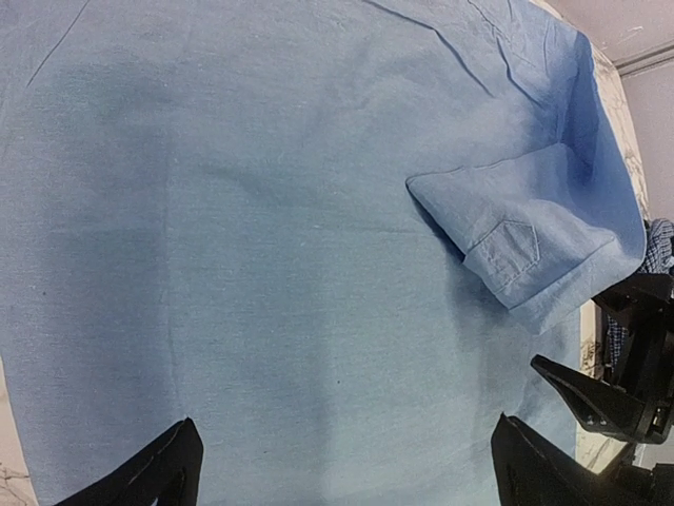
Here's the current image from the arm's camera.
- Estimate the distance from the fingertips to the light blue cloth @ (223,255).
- 10.7 cm
